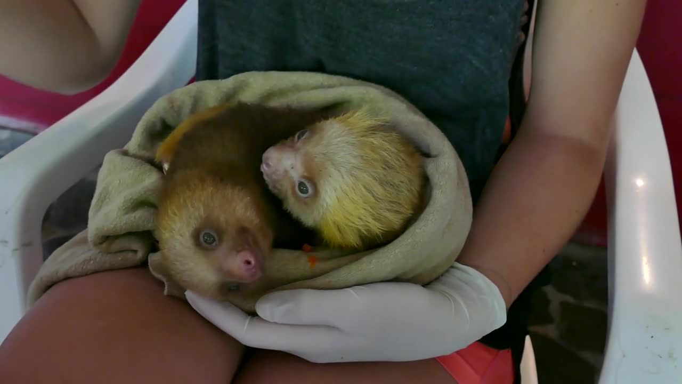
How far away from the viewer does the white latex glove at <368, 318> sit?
467 millimeters from the camera.
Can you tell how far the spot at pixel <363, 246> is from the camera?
It's roughly 485 millimeters from the lens.
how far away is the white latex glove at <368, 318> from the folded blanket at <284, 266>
roughly 64 millimeters
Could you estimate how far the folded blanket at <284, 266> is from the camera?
I'd estimate 486 millimeters.
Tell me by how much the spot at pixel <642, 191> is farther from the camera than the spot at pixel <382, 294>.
Roughly 91 millimeters.
